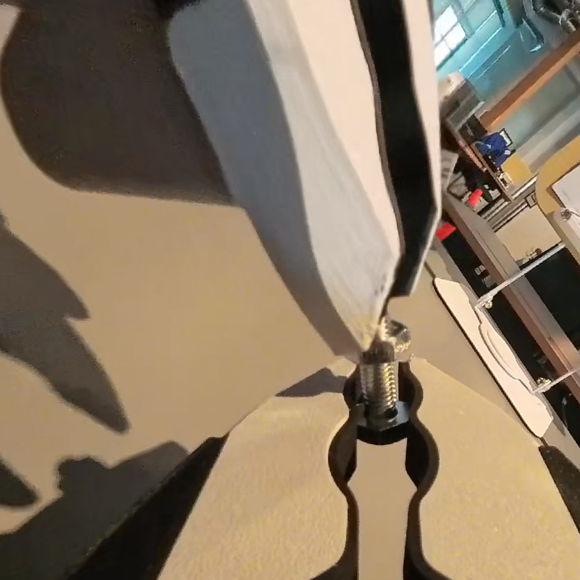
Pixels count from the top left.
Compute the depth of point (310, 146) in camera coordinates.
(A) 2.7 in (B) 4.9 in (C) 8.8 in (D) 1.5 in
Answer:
A
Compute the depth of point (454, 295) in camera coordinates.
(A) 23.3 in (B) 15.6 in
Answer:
A
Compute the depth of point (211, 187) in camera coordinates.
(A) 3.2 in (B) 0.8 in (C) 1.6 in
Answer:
A
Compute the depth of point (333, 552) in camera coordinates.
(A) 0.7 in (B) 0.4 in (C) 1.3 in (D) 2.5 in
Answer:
D
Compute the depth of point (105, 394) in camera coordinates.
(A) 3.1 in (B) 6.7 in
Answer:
B
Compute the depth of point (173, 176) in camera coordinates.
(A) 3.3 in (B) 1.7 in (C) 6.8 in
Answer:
A
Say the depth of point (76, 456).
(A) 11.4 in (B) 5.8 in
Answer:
B
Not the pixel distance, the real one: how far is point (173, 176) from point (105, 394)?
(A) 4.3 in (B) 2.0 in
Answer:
A
